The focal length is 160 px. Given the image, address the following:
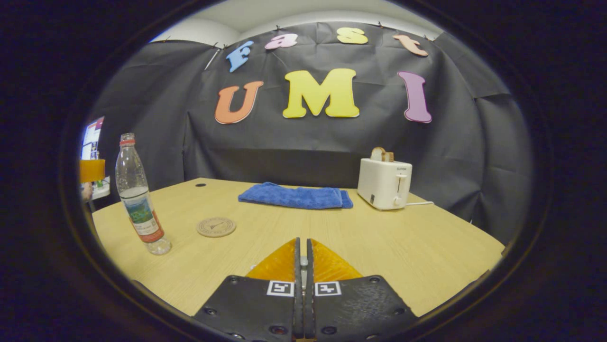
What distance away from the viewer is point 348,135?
0.633 meters

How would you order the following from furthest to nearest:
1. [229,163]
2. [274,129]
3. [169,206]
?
1. [229,163]
2. [274,129]
3. [169,206]

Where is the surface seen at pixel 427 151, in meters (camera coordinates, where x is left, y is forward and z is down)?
(-0.593, 0.536, -0.180)

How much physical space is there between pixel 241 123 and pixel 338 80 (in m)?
0.554

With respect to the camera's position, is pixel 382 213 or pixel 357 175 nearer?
pixel 382 213

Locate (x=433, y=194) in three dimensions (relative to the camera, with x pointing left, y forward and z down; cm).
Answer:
(-65.6, 56.4, 5.2)

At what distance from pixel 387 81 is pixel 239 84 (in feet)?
2.599

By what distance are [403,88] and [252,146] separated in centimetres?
82.0

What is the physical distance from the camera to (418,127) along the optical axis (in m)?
0.516

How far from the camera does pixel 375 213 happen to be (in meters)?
0.425

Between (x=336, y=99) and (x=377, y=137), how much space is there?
268 millimetres

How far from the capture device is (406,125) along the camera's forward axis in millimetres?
535

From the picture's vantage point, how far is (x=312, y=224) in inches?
14.18

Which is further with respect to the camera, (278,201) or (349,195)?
(349,195)

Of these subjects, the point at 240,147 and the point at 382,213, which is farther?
the point at 240,147

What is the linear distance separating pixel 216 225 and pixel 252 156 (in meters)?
0.542

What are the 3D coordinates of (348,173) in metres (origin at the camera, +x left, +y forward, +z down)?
(-0.219, 0.693, -0.064)

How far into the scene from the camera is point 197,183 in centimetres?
72.9

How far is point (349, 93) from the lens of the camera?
22.62 inches

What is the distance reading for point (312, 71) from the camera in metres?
0.586

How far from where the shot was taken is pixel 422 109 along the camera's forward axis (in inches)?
18.43

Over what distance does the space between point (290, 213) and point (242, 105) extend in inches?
27.70

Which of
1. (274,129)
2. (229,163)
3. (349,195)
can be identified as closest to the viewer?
(349,195)
